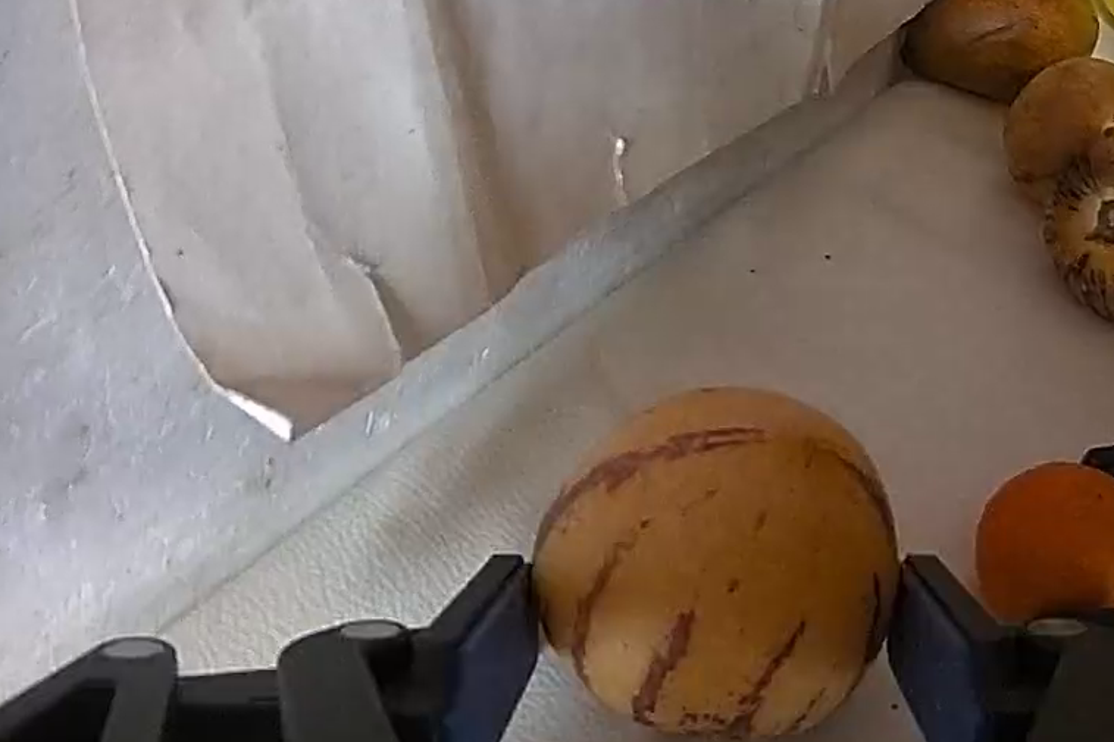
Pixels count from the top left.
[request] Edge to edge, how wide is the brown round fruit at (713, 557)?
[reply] Close to 48 mm.
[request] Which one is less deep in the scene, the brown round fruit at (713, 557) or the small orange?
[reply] The brown round fruit is closer.
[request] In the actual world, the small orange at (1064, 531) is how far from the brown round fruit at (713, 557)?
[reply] The distance is about 74 mm.
